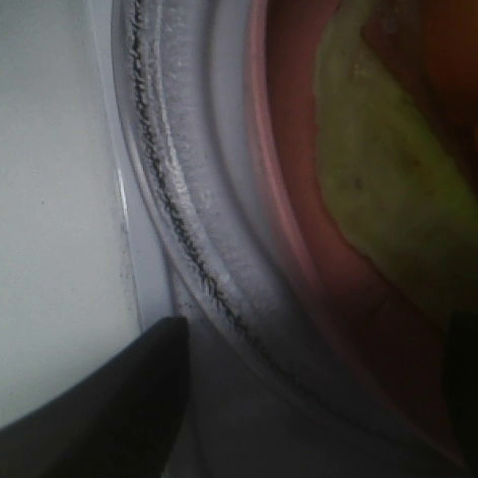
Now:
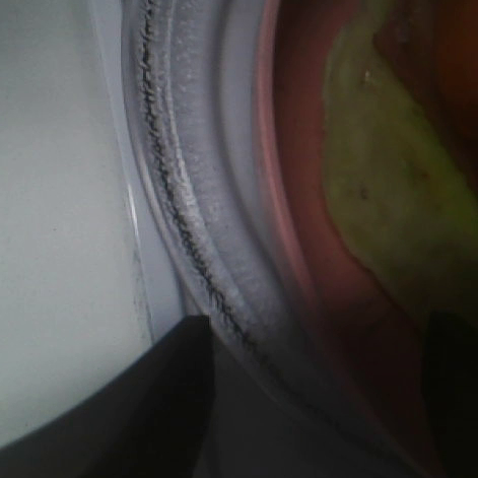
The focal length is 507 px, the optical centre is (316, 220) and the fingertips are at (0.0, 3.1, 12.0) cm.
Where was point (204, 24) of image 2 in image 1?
[193, 11]
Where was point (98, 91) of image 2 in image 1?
[90, 72]
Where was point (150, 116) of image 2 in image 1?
[141, 104]
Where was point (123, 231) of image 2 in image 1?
[110, 205]
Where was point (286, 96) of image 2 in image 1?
[275, 89]
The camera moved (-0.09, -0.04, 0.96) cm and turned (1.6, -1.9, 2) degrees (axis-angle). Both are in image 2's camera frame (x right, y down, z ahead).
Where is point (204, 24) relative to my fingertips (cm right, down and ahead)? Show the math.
In image 1: (193, 11)
Lens distortion: small, but the parallax is too slight for a reliable depth
Estimated depth ≈ 14.3 cm
Right of the camera = (x - centre x) * depth / focal length = (204 - 316) * 14.3 / 507 = -3.2 cm
Down from the camera = (y - centre y) * depth / focal length = (24 - 220) * 14.3 / 507 = -5.5 cm
Offset = (right, down, depth) - fingertips = (-3.2, -5.5, 14.3) - (0.0, 3.1, 12.0) = (-3.2, -8.6, 2.3) cm
Between the fingers? no
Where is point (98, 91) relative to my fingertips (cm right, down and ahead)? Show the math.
In image 1: (90, 72)
Lens distortion: small
With the camera's turn undone = (90, 72) rotated by (-1.6, 1.9, -2) degrees = (107, 97)
Disparity in x = 107 - 98 = 9 px, too small to triangulate
Estimated depth ≈ 17.4 cm
Right of the camera = (x - centre x) * depth / focal length = (98 - 316) * 17.4 / 507 = -7.5 cm
Down from the camera = (y - centre y) * depth / focal length = (91 - 220) * 17.4 / 507 = -4.4 cm
Offset = (right, down, depth) - fingertips = (-7.5, -4.4, 17.4) - (0.0, 3.1, 12.0) = (-7.5, -7.5, 5.4) cm
Between the fingers? no
